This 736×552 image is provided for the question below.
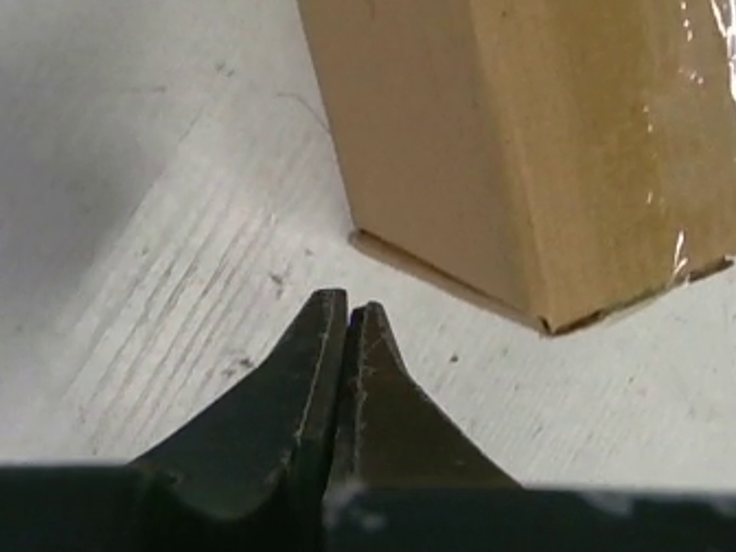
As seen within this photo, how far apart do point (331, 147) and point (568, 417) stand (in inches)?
4.89

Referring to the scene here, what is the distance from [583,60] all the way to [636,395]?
179mm

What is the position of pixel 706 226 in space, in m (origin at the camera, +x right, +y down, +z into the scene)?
(0.065, -0.010, 0.165)

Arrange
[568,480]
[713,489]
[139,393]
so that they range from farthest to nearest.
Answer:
[713,489]
[568,480]
[139,393]

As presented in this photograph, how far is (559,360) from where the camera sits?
0.28m

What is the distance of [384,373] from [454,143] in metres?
0.07

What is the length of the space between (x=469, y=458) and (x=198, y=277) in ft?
0.49

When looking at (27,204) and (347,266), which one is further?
(347,266)

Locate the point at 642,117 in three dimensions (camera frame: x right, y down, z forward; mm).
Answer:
(50, -29, 154)

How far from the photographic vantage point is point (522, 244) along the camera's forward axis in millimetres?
151

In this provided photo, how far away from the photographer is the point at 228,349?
0.23 meters

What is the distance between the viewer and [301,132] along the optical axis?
0.23 m

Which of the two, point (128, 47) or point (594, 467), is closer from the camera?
point (128, 47)

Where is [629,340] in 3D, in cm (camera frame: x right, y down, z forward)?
(8.8, 2.1, 29.1)

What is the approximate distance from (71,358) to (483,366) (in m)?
0.12

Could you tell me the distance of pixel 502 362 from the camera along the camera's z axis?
270 millimetres

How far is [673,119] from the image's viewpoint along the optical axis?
157mm

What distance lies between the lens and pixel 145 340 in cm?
22.0

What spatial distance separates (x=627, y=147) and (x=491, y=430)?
0.459 feet

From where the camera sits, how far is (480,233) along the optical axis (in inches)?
6.46

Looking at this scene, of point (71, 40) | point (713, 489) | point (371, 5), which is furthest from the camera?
point (713, 489)

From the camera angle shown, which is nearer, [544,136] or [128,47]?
[544,136]

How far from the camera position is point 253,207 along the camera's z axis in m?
0.22
